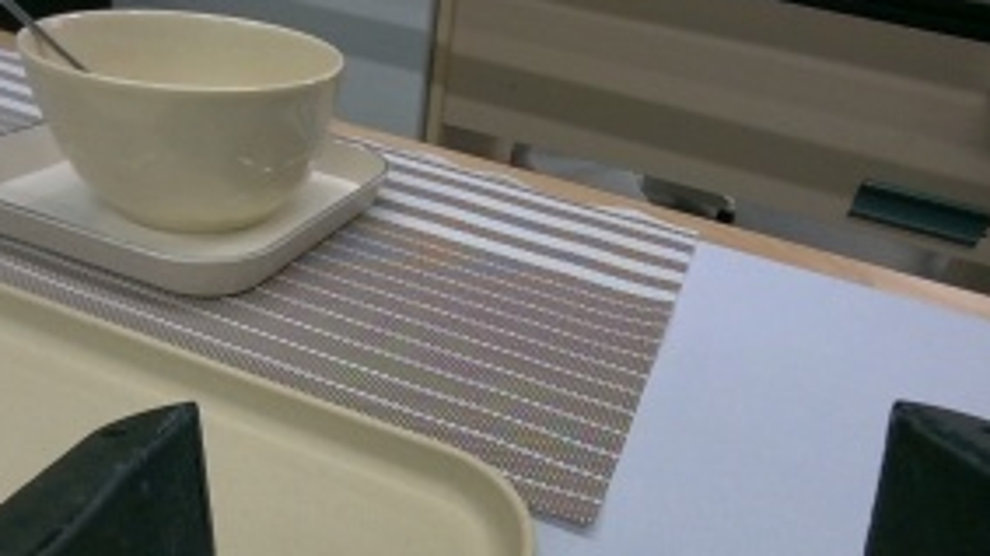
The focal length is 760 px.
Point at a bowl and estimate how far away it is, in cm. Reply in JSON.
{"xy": [190, 120], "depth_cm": 26.1}
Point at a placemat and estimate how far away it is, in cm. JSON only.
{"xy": [467, 319], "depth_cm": 29.2}
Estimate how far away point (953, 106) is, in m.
1.16
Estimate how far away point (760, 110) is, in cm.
126.8
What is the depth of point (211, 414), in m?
0.22
